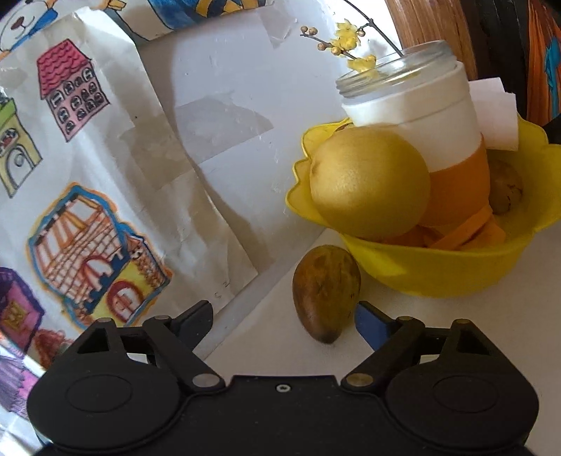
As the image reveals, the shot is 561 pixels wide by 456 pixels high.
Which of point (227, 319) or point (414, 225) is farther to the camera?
point (227, 319)

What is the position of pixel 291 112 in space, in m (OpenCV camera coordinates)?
(0.007, -0.112, 0.206)

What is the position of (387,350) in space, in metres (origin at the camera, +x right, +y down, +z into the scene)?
(0.031, 0.032, 0.069)

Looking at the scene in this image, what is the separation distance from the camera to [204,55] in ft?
0.48

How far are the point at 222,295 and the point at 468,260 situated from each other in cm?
18.2

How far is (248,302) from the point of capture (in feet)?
0.77

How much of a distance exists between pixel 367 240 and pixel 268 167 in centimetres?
12.3

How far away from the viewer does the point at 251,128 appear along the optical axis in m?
0.19

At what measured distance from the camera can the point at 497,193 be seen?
0.487ft

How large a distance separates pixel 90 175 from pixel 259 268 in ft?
0.52

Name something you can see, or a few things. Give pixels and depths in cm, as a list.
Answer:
- brown fruit (327, 291): 17.4 cm

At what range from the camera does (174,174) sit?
6.33 inches

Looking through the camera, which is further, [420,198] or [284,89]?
[284,89]

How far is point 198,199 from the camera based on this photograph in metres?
0.18

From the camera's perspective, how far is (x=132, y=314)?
15.9cm

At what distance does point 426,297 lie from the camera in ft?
0.58

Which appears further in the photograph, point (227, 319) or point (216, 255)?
point (227, 319)

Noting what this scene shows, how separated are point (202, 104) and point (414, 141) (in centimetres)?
14.0
